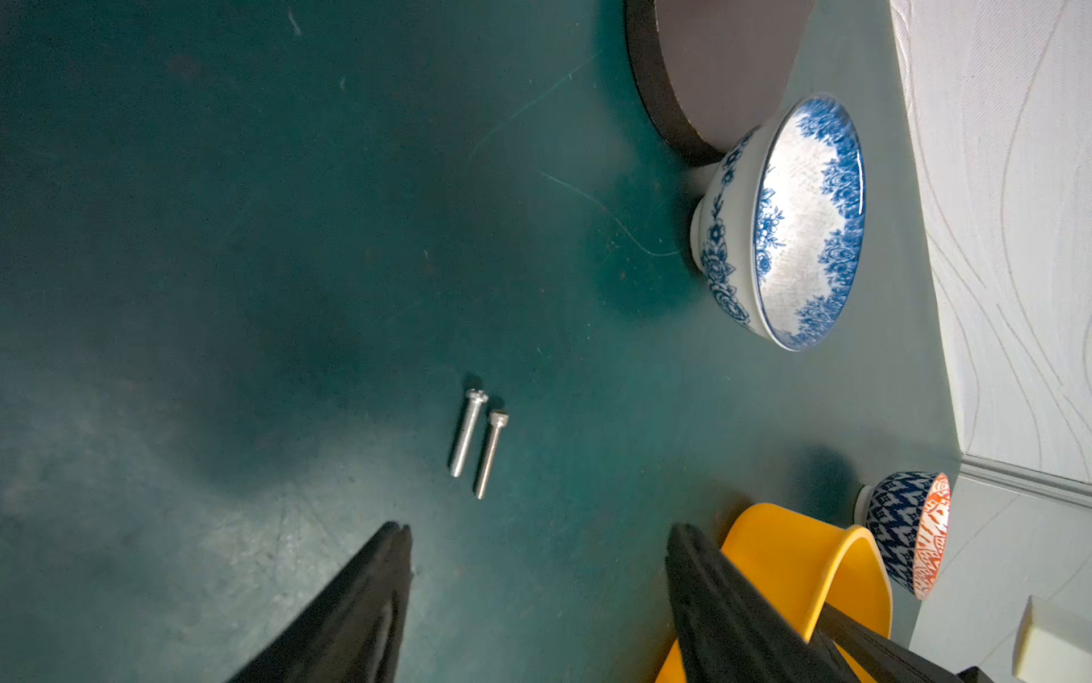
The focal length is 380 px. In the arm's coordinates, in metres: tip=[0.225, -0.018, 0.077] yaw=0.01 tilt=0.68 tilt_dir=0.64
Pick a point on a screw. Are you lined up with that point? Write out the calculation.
Screw: pixel (498, 418)
Going straight down, the gripper lands at: (448, 456)
Offset right in the image ≈ 0.020 m
Offset up in the image ≈ 0.012 m
Image right, in the arm's axes = (cos(yaw), sin(yaw)) = (cos(0.01), sin(0.01)) = (1.000, 0.010)
Image up, in the arm's axes = (-sin(yaw), cos(yaw)) = (-0.010, 1.000)
Move = offset right × image right + offset up × image up = 0.020 × (1.000, 0.010) + 0.012 × (-0.010, 1.000) = (0.020, 0.012) m
Target = tip + move = (0.225, -0.018) + (0.020, 0.012) = (0.245, -0.006) m
Length of the move = √(0.020² + 0.012²) = 0.023 m
Lined up (within 0.02 m)? 0.023 ≥ 0.02, so no
